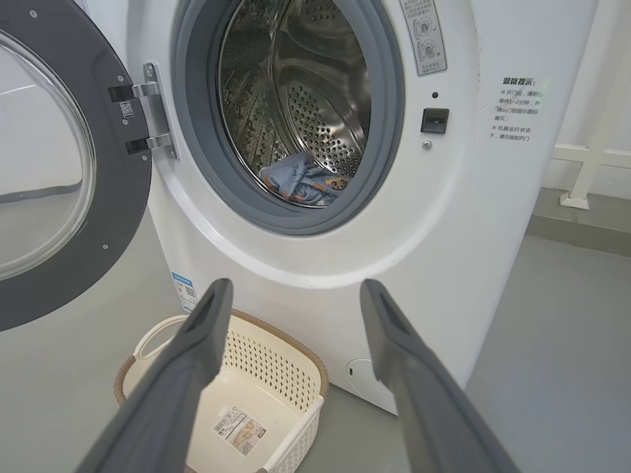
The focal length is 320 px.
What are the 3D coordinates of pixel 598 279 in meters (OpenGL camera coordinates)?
(0.671, -0.102, -0.805)

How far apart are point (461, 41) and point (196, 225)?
0.426 meters

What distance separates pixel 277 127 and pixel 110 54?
33.9cm

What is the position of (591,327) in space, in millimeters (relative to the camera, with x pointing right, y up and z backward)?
(548, -181, -670)

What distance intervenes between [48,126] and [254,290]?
355mm

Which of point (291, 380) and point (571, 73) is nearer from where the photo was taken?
point (571, 73)

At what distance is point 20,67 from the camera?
307 mm

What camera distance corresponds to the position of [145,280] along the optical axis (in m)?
0.829

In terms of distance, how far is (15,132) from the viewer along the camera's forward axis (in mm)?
322

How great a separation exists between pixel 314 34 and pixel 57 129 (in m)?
0.459

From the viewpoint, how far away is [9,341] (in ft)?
2.096

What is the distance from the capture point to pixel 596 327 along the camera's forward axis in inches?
26.39

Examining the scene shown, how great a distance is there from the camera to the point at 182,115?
0.436 meters

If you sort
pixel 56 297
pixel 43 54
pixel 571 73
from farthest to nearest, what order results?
pixel 56 297 → pixel 43 54 → pixel 571 73

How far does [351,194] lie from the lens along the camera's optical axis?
1.195 feet

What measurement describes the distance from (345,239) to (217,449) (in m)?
0.364

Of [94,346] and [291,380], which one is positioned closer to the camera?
[291,380]

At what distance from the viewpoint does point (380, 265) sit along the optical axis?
38.2 cm

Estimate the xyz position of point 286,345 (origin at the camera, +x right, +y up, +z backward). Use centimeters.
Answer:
(-4.5, -16.7, -49.1)

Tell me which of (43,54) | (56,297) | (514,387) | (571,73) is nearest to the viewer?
(571,73)

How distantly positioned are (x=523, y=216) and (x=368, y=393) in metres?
0.355

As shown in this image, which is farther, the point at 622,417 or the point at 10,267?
the point at 622,417

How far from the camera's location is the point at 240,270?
511 mm
